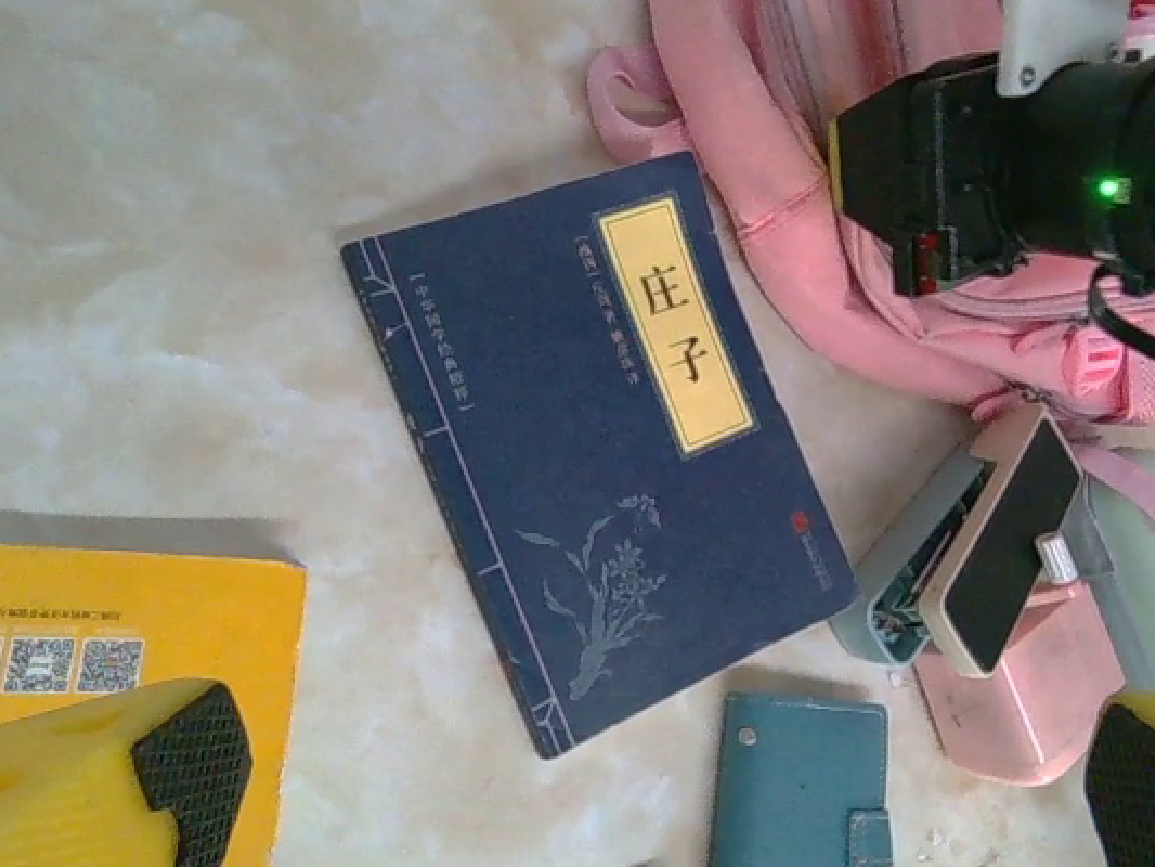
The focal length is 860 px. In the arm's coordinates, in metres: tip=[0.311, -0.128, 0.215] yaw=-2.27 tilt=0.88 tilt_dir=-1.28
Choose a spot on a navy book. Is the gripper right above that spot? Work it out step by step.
Navy book: at (588, 445)
Going straight down, the gripper lands at: (297, 667)
Error right in the image ≈ 0.086 m
Error up in the image ≈ 0.076 m
Image right, in the arm's axes = (cos(yaw), sin(yaw)) = (cos(-2.27), sin(-2.27)) = (-0.644, -0.765)
Image up, in the arm's axes = (-sin(yaw), cos(yaw)) = (0.765, -0.644)
Move = error right × image right + error up × image up = 0.086 × (-0.644, -0.765) + 0.076 × (0.765, -0.644) = (0.003, -0.115) m
Goal = tip + move = (0.311, -0.128) + (0.003, -0.115) = (0.314, -0.243) m
Length of the move = √(0.003² + (-0.115)²) = 0.115 m
Lined up (within 0.02 m)? 0.115 ≥ 0.02, so no
